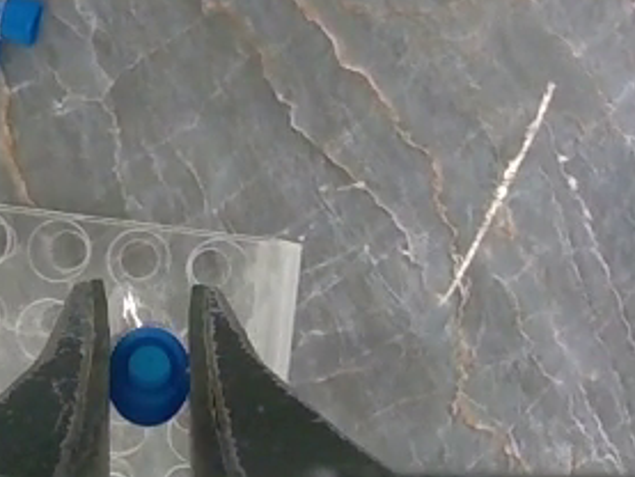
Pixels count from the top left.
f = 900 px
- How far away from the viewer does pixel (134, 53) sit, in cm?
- 24.0 centimetres.
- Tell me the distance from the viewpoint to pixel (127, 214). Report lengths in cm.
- 23.9 centimetres.
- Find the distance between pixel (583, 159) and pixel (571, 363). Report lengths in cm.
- 5.7 centimetres.
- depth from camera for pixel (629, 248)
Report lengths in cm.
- 26.7 centimetres.
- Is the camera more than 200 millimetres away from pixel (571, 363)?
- Yep.
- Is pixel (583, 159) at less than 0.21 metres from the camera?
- Nope.
